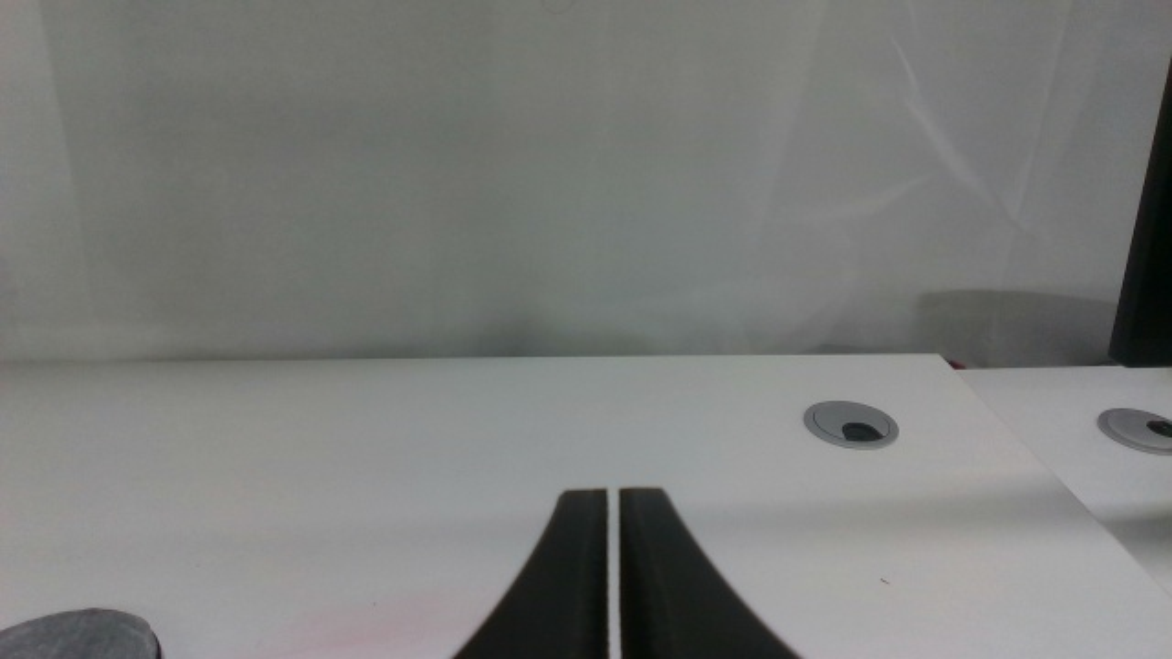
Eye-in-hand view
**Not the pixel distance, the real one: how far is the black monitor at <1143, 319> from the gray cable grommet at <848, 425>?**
17 cm

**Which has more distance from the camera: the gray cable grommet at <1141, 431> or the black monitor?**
the gray cable grommet

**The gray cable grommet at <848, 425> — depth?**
55 cm

